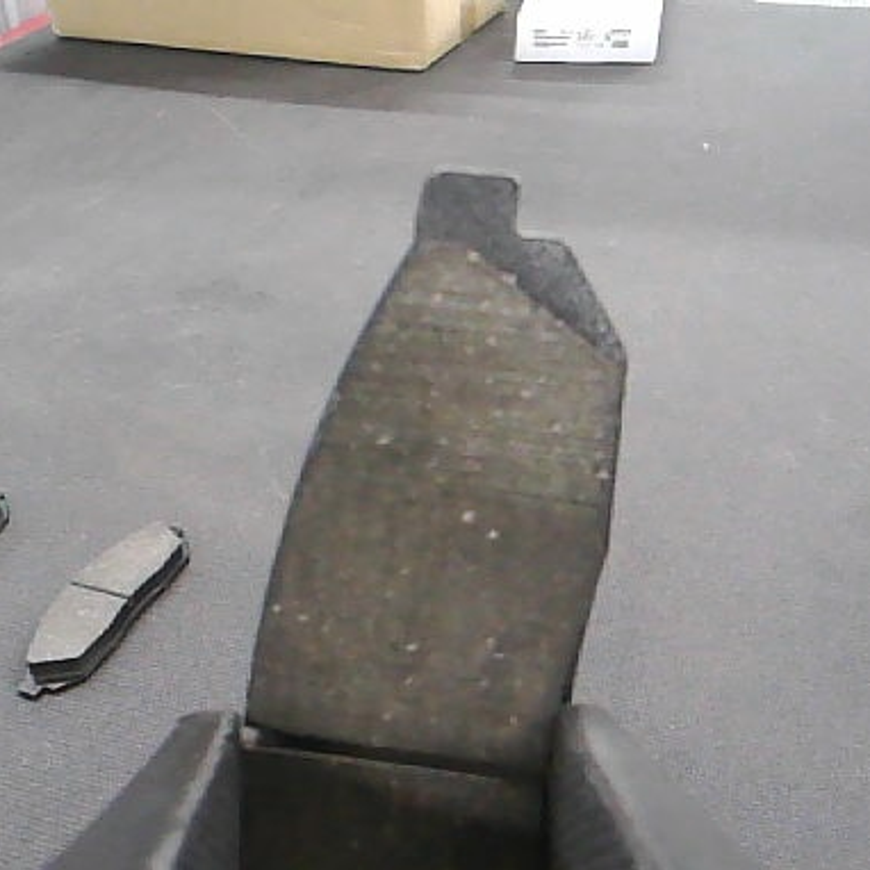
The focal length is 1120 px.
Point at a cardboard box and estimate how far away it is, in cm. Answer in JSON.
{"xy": [345, 33], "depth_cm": 114.4}
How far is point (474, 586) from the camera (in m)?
0.121
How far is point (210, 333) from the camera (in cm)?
72.6
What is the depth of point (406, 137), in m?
0.997
